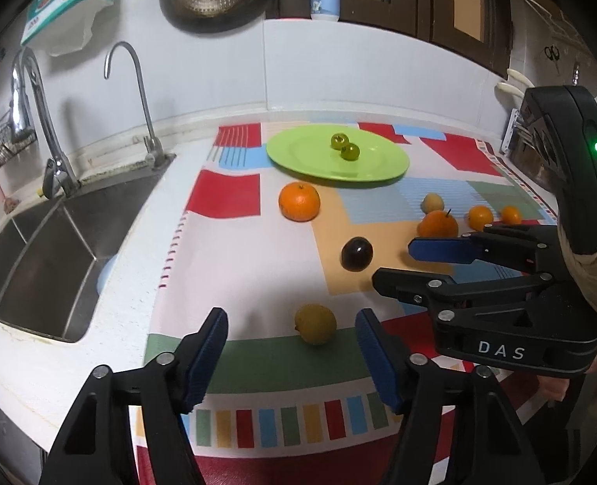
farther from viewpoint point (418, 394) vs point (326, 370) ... Point (326, 370).
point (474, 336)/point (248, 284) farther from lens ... Point (248, 284).
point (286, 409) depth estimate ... 0.116m.
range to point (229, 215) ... 0.244m.
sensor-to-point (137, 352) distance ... 0.135m.
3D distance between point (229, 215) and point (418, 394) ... 0.231m.
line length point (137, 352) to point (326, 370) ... 0.137m.
